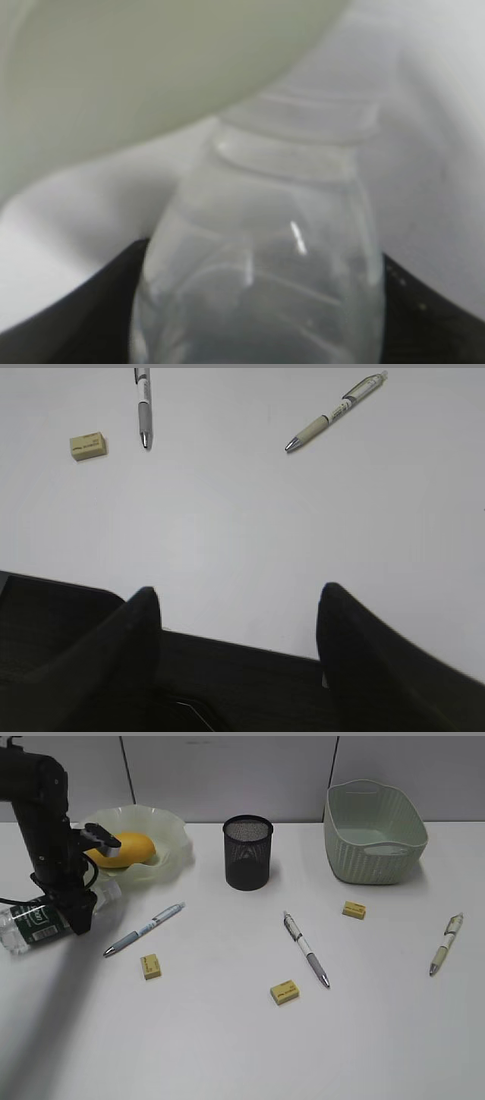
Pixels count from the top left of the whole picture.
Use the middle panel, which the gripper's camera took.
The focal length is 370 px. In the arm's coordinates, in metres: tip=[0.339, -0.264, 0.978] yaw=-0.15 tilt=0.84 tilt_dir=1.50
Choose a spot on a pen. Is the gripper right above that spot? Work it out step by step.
Pen: at (338, 409)
Where the gripper would land: (265, 686)
Gap right in the picture: about 0.092 m
Gap up in the picture: about 0.244 m
Picture right, in the arm's axes = (cos(yaw), sin(yaw)) = (cos(-0.15), sin(-0.15)) = (0.989, -0.149)
Picture up, in the arm's axes = (-sin(yaw), cos(yaw)) = (0.149, 0.989)
Move = gap right * picture right + gap up * picture up = 0.092 * (0.989, -0.149) + 0.244 * (0.149, 0.989) = (0.127, 0.228) m
Goal = tip + move = (0.339, -0.264) + (0.127, 0.228) = (0.466, -0.036) m
Distance to move = sqrt(0.127^2 + 0.228^2) = 0.261 m
Lined up (within 0.02 m)? 0.261 >= 0.02, so no
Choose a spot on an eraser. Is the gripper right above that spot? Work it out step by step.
Eraser: at (87, 445)
Where the gripper would land: (265, 686)
Gap right in the picture: about -0.163 m
Gap up in the picture: about 0.211 m
Picture right, in the arm's axes = (cos(yaw), sin(yaw)) = (cos(-0.15), sin(-0.15)) = (0.989, -0.149)
Picture up, in the arm's axes = (-sin(yaw), cos(yaw)) = (0.149, 0.989)
Move = gap right * picture right + gap up * picture up = -0.163 * (0.989, -0.149) + 0.211 * (0.149, 0.989) = (-0.130, 0.233) m
Goal = tip + move = (0.339, -0.264) + (-0.130, 0.233) = (0.209, -0.031) m
Distance to move = sqrt((-0.130)^2 + 0.233^2) = 0.267 m
Lined up (within 0.02 m)? 0.267 >= 0.02, so no
